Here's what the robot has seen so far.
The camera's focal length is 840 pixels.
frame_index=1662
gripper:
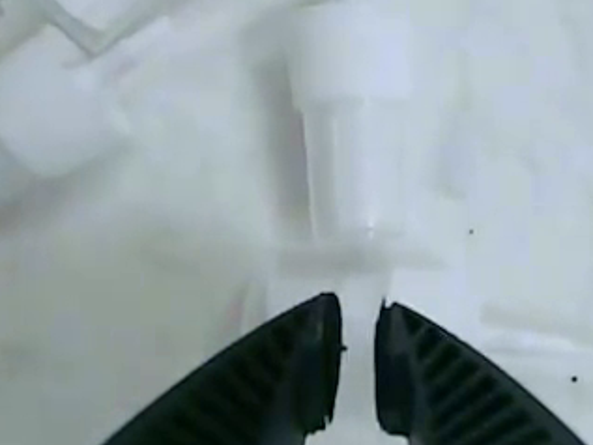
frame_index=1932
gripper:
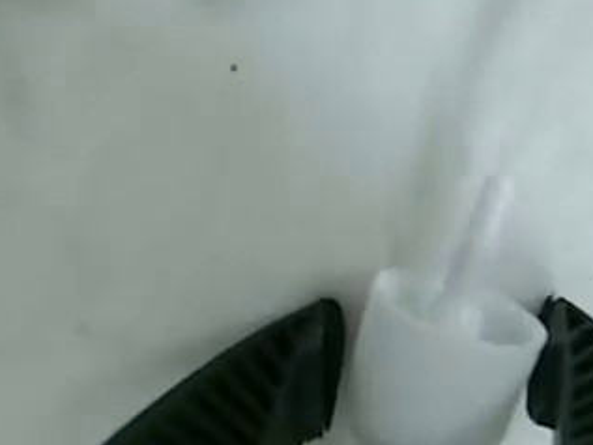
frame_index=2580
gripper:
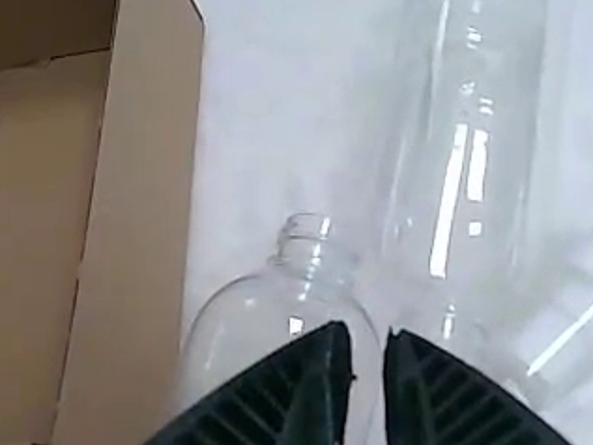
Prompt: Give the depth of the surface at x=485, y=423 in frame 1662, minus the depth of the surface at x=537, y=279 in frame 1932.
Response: -3.6 cm

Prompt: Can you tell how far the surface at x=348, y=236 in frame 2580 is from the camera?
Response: ~23.0 cm

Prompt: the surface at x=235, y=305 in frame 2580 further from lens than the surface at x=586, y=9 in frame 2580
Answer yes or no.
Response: no

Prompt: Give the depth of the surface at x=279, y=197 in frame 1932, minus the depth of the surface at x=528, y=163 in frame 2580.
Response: -9.0 cm

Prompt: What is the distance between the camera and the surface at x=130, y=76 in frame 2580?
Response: ~22.0 cm

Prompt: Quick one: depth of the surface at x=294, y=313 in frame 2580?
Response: ~20.7 cm

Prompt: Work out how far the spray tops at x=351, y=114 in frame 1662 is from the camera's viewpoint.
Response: ~17.1 cm

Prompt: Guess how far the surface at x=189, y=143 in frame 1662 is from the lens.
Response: ~18.6 cm

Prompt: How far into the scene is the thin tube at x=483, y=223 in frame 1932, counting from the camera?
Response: ~13.7 cm

